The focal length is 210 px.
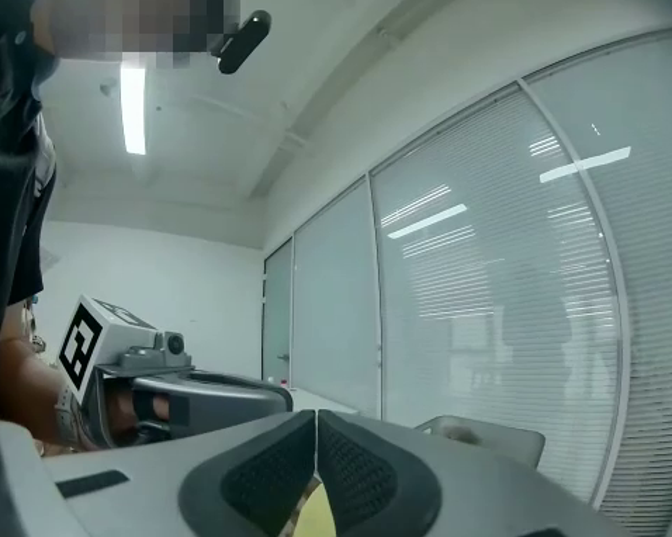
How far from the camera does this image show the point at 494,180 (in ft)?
2.804

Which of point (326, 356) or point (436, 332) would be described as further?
point (326, 356)

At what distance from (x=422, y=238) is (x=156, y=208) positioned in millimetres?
3036

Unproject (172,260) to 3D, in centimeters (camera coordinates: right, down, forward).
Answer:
(-199.8, -16.2, 220.5)

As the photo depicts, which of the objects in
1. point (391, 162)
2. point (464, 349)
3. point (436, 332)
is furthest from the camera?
point (391, 162)

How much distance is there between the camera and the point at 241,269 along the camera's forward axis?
2751 millimetres

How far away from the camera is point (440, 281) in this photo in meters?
0.984

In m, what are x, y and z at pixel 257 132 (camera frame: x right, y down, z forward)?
(-0.866, -1.621, 2.251)

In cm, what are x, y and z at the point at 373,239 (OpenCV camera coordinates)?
(23.8, -18.6, 137.3)

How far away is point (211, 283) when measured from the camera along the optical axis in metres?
2.445

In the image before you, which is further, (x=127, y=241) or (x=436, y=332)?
(x=127, y=241)

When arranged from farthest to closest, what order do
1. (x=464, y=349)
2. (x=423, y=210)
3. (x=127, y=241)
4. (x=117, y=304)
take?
(x=127, y=241), (x=117, y=304), (x=423, y=210), (x=464, y=349)

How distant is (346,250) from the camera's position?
1.589m

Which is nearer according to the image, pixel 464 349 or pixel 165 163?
pixel 464 349

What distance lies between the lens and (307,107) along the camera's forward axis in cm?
211.0

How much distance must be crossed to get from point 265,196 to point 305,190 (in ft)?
4.508

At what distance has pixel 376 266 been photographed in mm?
1312

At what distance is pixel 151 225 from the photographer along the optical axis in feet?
6.998

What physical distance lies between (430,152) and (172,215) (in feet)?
9.522

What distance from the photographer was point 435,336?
941 mm

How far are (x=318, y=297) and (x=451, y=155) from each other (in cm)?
134.8

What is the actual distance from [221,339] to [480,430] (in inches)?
105.25

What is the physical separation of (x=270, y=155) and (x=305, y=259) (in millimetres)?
1475
